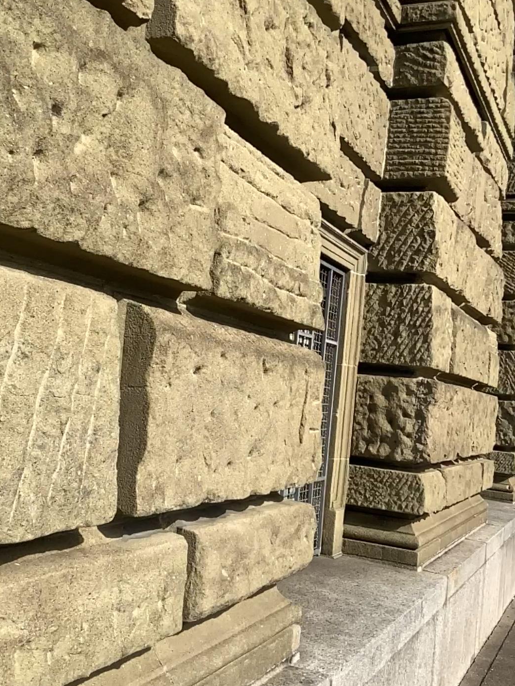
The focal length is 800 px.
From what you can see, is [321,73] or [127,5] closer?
[127,5]

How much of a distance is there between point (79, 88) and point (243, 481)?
1061 millimetres

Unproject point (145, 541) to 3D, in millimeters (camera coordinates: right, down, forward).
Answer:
(-237, 423, 1695)

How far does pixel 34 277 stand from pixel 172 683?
1.06m

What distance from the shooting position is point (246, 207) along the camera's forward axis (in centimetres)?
210

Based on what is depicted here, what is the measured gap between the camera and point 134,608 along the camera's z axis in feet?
5.33

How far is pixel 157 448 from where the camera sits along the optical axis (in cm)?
169

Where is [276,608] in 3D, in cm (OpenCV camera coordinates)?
(6, 82, 247)

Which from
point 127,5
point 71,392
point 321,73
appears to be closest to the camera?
point 71,392

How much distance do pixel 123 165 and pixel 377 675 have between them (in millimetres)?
2225

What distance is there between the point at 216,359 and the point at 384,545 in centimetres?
259

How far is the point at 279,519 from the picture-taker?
2389mm

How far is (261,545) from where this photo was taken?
7.44 ft

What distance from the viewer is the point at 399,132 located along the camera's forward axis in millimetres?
4290

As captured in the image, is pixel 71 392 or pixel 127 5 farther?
pixel 127 5

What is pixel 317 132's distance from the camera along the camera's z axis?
2.53m

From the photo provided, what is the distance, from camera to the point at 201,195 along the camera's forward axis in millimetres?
1858

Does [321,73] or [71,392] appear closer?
[71,392]

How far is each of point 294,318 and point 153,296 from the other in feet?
2.25

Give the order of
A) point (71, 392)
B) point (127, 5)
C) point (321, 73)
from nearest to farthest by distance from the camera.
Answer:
point (71, 392)
point (127, 5)
point (321, 73)

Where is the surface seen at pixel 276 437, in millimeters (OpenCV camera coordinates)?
(54, 270, 2273)

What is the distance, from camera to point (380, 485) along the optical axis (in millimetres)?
4235

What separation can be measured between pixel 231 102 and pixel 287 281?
55 centimetres
